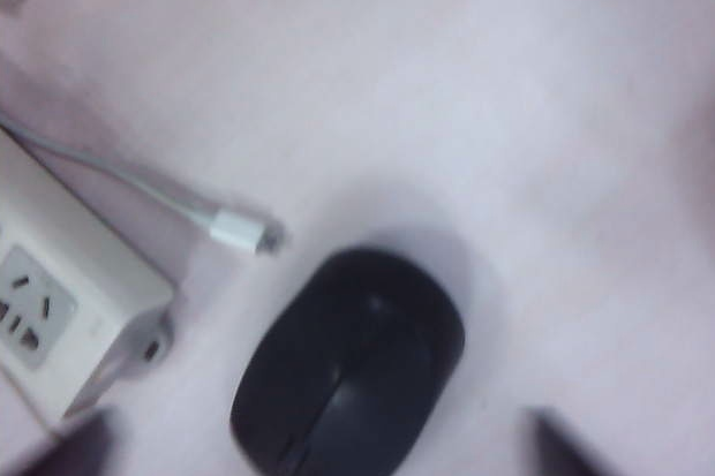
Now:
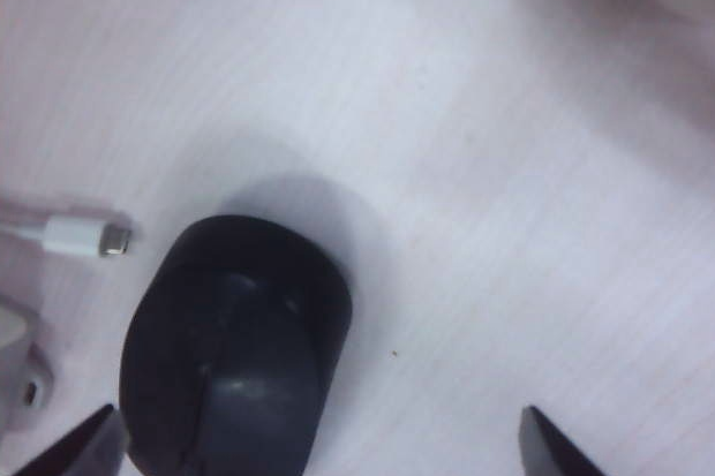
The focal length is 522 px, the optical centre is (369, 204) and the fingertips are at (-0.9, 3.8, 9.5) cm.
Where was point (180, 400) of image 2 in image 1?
[306, 393]
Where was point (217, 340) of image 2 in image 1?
[353, 349]
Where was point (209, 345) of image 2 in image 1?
[343, 350]
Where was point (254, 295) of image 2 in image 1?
[389, 318]
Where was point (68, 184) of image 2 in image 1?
[241, 186]
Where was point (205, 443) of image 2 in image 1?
[317, 436]
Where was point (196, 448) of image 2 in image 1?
[306, 439]
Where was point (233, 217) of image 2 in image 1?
[380, 250]
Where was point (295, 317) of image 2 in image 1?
[421, 346]
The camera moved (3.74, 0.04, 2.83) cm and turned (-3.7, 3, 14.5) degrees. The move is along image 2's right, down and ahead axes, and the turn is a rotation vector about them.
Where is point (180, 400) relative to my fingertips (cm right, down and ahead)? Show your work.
In image 1: (306, 393)
Lens distortion: small
With the camera's turn undone = (306, 393) rotated by (3.7, -3, -14.5) degrees = (325, 370)
Shift in x = 325 - 180 = 145 px
Pixels from centre = 325 - 369 = -44 px
Depth = (focal length * move right - pixels from centre * move ahead) / shift = (522 * 3.74 - (-44) * 2.83) / 145 = (1952.28 - (-124.52)) / 145 = 2076.8 / 145 = 14.3 cm
Right of the camera = (x - centre x) * depth / focal length = (180 - 369) * 14.3 / 522 = -5.2 cm
Down from the camera = (y - centre y) * depth / focal length = (400 - 204) * 14.3 / 522 = 5.4 cm
Offset = (right, down, depth) - fingertips = (-5.2, 5.4, 14.3) - (-0.9, 3.8, 9.5) = (-4.3, 1.6, 4.8) cm
Between the fingers? no
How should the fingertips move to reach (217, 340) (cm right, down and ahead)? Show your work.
In image 1: (353, 349)
Lens distortion: small
With the camera's turn undone = (353, 349) rotated by (3.7, -3, -14.5) degrees = (358, 317)
Shift in x = 358 - 217 = 141 px
Pixels from centre = 358 - 369 = -11 px
Depth = (focal length * move right - pixels from centre * move ahead) / shift = (522 * 3.74 - (-11) * 2.83) / 141 = (1952.28 - (-31.13)) / 141 = 1983.41 / 141 = 14.1 cm
Right of the camera = (x - centre x) * depth / focal length = (217 - 369) * 14.1 / 522 = -4.1 cm
Down from the camera = (y - centre y) * depth / focal length = (340 - 204) * 14.1 / 522 = 3.7 cm
Offset = (right, down, depth) - fingertips = (-4.1, 3.7, 14.1) - (-0.9, 3.8, 9.5) = (-3.2, -0.1, 4.6) cm
Between the fingers? no
